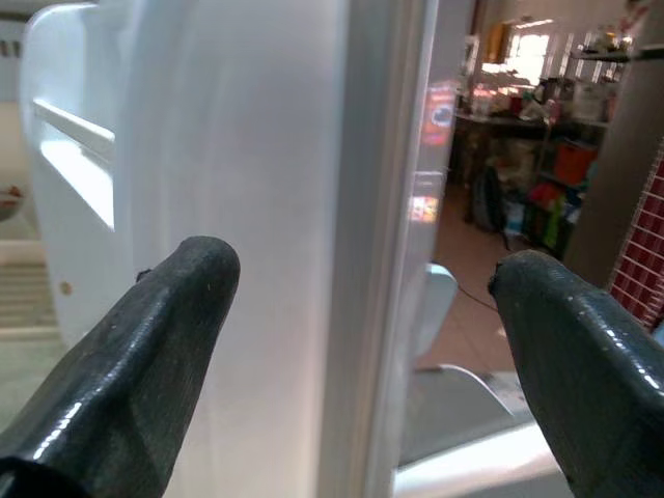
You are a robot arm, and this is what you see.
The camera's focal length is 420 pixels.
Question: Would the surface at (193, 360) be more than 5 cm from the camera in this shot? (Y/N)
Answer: Y

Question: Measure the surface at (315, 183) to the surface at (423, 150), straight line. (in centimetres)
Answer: Approximately 4.2 cm

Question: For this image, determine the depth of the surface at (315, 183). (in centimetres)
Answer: Approximately 16.1 cm

